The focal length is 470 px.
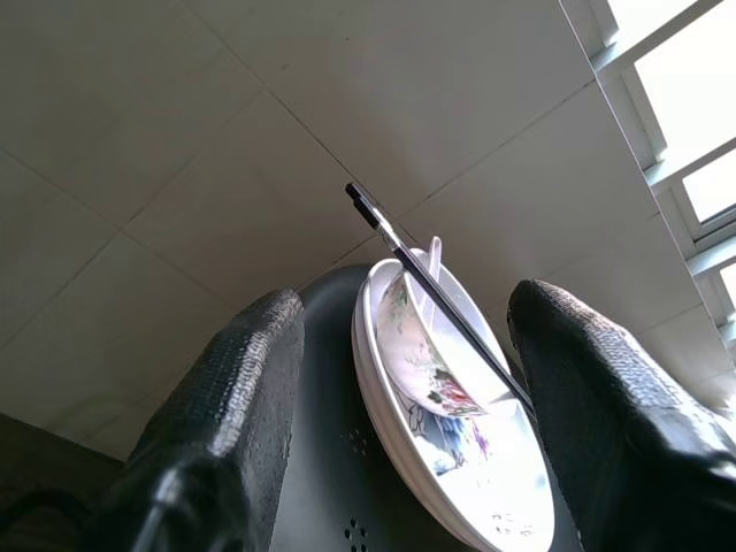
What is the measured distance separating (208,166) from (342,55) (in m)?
0.176

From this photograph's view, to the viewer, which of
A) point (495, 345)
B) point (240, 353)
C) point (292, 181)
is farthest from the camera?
point (292, 181)

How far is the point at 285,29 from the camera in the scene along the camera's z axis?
39.8cm

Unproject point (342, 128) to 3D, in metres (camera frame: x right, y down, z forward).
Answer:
(-0.025, -0.140, 0.457)

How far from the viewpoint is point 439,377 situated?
283 millimetres

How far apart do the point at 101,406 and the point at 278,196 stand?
566mm

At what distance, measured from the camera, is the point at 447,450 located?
32.0 centimetres

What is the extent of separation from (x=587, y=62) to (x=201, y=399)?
477mm

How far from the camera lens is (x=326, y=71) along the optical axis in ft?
1.385

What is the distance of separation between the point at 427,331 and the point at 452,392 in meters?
0.043

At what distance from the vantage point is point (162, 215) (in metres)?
0.517

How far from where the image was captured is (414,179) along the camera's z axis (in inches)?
19.56

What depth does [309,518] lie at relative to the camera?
202 mm

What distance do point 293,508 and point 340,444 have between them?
5.0 cm

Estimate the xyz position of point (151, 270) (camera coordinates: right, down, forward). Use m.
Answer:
(-0.264, 0.000, 0.568)

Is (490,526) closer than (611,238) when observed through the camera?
Yes

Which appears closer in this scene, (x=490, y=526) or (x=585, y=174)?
(x=490, y=526)

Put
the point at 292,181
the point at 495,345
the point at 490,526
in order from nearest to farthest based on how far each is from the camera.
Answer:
the point at 490,526 → the point at 495,345 → the point at 292,181

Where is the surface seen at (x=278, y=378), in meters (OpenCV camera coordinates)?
(-0.015, 0.018, 0.077)

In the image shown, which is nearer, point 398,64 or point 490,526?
point 490,526

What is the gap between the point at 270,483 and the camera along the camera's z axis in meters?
0.073

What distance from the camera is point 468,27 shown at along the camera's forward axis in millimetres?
403

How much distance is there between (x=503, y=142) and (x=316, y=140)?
18.9 centimetres
